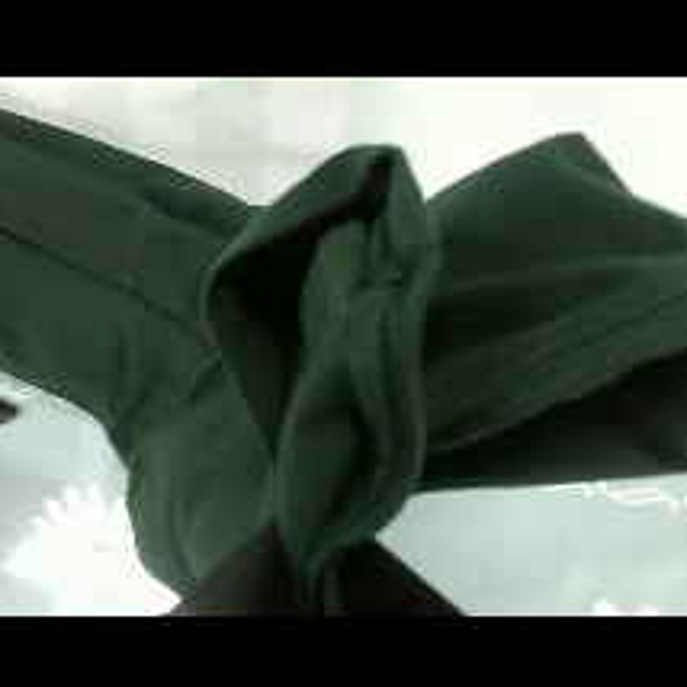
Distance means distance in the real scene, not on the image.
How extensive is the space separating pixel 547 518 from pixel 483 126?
188mm

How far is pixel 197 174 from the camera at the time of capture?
1.266 feet

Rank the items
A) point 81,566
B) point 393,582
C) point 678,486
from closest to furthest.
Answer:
point 393,582 → point 678,486 → point 81,566

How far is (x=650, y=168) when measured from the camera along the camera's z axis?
31.5 cm

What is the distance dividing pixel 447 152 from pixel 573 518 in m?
0.18

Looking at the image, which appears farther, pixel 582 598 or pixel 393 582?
pixel 582 598

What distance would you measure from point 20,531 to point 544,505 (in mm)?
335

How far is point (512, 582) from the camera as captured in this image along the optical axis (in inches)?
14.80

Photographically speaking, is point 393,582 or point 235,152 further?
point 235,152

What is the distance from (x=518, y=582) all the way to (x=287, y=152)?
0.25 meters

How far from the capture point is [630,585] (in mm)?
355

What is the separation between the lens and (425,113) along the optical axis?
0.34 meters

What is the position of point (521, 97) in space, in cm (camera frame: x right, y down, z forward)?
(7.6, -10.5, 32.7)

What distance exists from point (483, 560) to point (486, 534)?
0.01 meters

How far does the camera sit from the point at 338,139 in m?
0.36

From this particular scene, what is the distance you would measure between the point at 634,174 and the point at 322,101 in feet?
0.47

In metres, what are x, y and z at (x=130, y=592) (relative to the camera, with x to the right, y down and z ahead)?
(-0.137, 0.160, 0.459)

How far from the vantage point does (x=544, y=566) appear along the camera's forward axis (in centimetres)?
36.8

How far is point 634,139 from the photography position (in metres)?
0.32

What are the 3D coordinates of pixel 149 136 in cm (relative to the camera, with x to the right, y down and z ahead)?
(-10.3, -11.0, 39.3)

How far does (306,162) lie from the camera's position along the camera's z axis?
1.201ft

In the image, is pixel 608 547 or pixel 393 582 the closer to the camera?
pixel 393 582

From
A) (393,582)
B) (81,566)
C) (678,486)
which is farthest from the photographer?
(81,566)
